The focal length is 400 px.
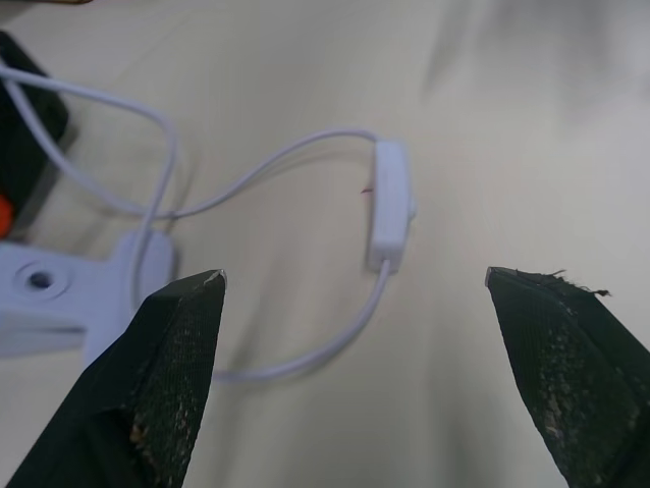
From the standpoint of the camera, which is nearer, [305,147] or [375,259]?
[375,259]

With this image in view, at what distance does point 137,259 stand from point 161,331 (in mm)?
129

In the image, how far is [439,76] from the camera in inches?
10.35

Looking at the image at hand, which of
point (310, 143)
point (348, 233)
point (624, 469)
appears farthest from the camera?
point (310, 143)

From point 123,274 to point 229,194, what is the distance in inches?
2.82

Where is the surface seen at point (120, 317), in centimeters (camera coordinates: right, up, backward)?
(-8.5, -3.1, -16.7)

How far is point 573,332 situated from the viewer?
0.069 metres

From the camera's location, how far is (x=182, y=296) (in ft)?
0.253

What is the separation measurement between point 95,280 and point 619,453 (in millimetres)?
182

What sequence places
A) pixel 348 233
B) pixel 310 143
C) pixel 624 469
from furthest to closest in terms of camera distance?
pixel 310 143, pixel 348 233, pixel 624 469

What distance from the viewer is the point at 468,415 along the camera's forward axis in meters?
0.136

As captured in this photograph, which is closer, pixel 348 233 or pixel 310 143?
pixel 348 233

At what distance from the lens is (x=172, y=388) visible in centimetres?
6.8

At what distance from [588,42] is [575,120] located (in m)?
0.084

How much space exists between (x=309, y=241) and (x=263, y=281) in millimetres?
30

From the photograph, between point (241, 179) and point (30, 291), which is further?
point (241, 179)

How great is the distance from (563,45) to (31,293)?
0.335m

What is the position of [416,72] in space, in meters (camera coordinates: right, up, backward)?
(0.061, 0.115, -0.269)

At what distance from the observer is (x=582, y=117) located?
0.742 feet

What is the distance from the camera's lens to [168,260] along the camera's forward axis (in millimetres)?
187

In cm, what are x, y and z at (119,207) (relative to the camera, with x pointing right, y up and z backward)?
(-11.6, 2.1, -22.6)

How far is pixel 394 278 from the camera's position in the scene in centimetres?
18.0

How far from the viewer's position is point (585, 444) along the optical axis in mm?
67
